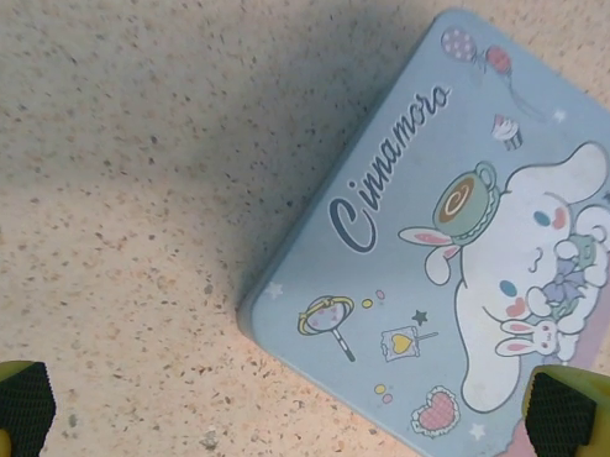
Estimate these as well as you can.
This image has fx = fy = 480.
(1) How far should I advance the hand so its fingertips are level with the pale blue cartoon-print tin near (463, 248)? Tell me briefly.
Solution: About 3.8 inches.
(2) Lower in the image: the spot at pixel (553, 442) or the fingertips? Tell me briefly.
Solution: In the image, the spot at pixel (553, 442) appears lower than the fingertips.
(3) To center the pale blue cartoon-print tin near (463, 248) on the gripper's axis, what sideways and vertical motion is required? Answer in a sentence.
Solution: To center the pale blue cartoon-print tin near (463, 248) on the tool axis, the gripper moves 2.8 inches right and 1.1 inches down.
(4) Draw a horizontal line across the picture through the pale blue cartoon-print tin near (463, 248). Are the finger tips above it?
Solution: No.
